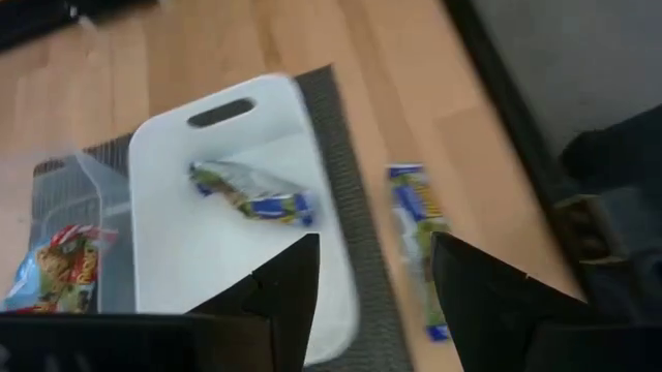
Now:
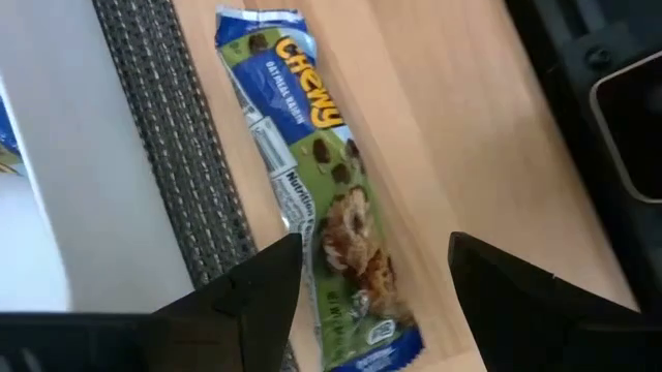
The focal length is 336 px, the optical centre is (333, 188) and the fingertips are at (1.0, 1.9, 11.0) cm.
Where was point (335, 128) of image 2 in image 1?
[436, 217]
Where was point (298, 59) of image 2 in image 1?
[421, 187]
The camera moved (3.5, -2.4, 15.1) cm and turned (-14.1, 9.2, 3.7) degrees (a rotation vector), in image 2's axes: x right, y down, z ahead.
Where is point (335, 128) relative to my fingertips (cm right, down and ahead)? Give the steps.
Match in image 1: (436, 217)
Lens distortion: small
With the camera's turn undone = (436, 217) rotated by (14.1, -9.2, -3.7) degrees = (379, 129)
Disparity in x = 379 − 335 = 44 px
Pixels from centre = 379 − 333 = 46 px
Depth = (focal length × move right − pixels from centre × move ahead) ÷ disparity = (336 × 3.5 − 46 × 15.1) ÷ 44 = (1176 − 694.6) ÷ 44 = 481.4 ÷ 44 = 10.9 cm
Right of the camera = (x − centre x) × depth ÷ focal length = (335 − 333) × 10.9 ÷ 336 = 0.1 cm
Down from the camera = (y − centre y) × depth ÷ focal length = (128 − 188) × 10.9 ÷ 336 = -1.9 cm
Offset = (right, down, depth) − fingertips = (0.1, -1.9, 10.9) − (1.0, 1.9, 11.0) = (-0.9, -3.8, -0.1) cm
Would the fingertips close on that exact spot? no
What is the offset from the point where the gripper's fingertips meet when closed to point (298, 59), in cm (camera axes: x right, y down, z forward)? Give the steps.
Match in image 1: (421, 187)
Lens distortion: small
With the camera's turn undone = (421, 187) rotated by (14.1, -9.2, -3.7) degrees = (364, 100)
Disparity in x = 364 − 298 = 66 px
Pixels from centre = 364 − 333 = 31 px
Depth = (focal length × move right − pixels from centre × move ahead) ÷ disparity = (336 × 3.5 − 31 × 15.1) ÷ 66 = (1176 − 468.1) ÷ 66 = 707.9 ÷ 66 = 10.7 cm
Right of the camera = (x − centre x) × depth ÷ focal length = (298 − 333) × 10.7 ÷ 336 = -1.1 cm
Down from the camera = (y − centre y) × depth ÷ focal length = (59 − 188) × 10.7 ÷ 336 = -4.1 cm
Offset = (right, down, depth) − fingertips = (-1.1, -4.1, 10.7) − (1.0, 1.9, 11.0) = (-2.1, -6.0, -0.3) cm
Would the fingertips close on that exact spot? no
